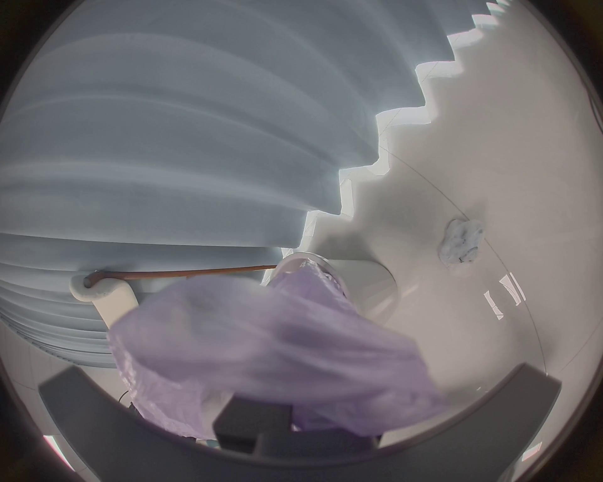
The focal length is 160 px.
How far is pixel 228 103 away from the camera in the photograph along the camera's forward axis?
0.194 metres

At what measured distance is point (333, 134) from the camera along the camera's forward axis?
0.932 feet

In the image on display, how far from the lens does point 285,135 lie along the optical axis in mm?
290

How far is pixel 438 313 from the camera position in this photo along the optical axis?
27.6 cm

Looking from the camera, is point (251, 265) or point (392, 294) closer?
point (392, 294)

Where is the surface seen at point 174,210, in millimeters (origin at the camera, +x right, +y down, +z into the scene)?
(-283, -70, 305)

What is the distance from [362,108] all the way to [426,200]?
0.256 meters

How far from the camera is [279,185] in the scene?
32.4 cm

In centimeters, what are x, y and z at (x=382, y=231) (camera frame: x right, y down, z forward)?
(21.1, -2.8, 39.7)

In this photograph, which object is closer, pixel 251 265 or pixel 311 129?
pixel 311 129

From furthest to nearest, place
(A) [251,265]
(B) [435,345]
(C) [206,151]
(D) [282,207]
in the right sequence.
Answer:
(A) [251,265], (D) [282,207], (B) [435,345], (C) [206,151]

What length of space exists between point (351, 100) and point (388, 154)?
183mm

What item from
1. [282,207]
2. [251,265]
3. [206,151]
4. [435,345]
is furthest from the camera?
[251,265]

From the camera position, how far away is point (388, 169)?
38.2 centimetres

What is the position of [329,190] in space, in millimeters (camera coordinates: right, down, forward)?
(77, -140, 429)

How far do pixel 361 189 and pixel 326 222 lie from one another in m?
0.158

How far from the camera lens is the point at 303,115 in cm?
23.4

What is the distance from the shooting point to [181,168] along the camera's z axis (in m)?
0.205

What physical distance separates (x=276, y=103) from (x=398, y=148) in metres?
0.333

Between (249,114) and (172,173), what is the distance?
15.8cm

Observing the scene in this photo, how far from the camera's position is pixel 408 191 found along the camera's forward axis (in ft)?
1.130

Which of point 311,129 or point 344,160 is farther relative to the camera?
point 344,160

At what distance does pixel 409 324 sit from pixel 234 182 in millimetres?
486
